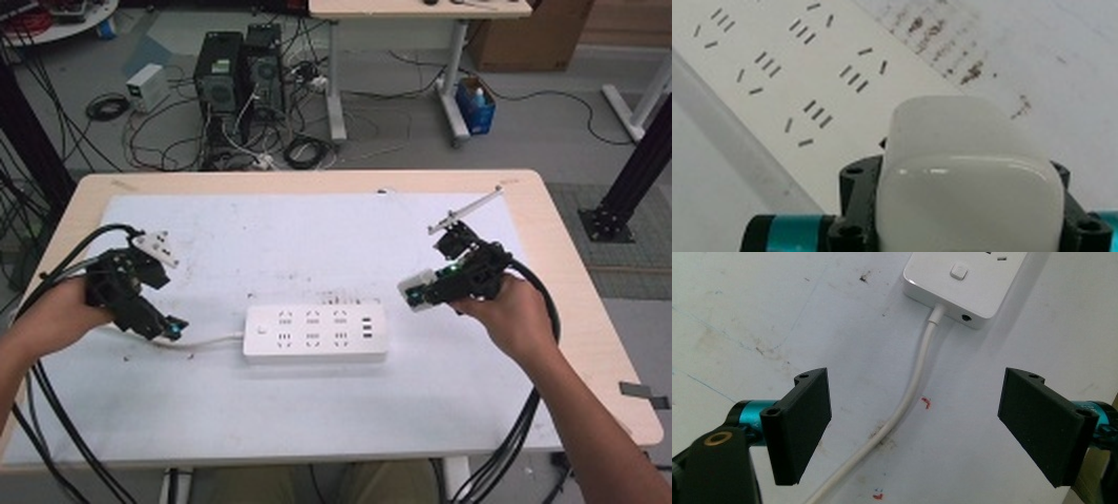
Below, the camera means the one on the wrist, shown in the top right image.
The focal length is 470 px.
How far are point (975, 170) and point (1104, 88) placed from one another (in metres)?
0.196

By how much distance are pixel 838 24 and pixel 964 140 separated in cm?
18.6

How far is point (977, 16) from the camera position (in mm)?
272

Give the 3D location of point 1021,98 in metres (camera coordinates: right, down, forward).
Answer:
(0.066, -0.014, 0.250)

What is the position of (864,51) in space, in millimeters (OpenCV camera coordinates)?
(-15, -38, 245)

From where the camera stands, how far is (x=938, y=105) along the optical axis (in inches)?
4.06

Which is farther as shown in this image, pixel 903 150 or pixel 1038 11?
pixel 1038 11

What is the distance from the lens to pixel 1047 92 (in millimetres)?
248

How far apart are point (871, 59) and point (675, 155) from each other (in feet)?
0.430

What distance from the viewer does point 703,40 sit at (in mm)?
266

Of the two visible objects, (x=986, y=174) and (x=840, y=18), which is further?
(x=840, y=18)

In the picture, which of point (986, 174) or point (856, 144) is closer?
point (986, 174)

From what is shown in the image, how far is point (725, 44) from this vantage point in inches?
10.34

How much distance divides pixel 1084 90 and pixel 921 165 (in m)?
0.197

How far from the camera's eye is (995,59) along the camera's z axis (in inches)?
10.26

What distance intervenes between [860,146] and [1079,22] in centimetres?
13.8

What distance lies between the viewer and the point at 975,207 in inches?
2.94

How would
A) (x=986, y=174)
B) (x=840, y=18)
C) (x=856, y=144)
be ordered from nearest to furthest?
(x=986, y=174)
(x=856, y=144)
(x=840, y=18)

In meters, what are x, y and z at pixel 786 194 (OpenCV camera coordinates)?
(-0.059, 0.038, 0.255)

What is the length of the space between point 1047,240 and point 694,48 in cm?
24.1

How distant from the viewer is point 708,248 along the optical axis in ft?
0.829

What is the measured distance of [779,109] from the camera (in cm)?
24.2

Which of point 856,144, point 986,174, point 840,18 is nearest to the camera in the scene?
point 986,174
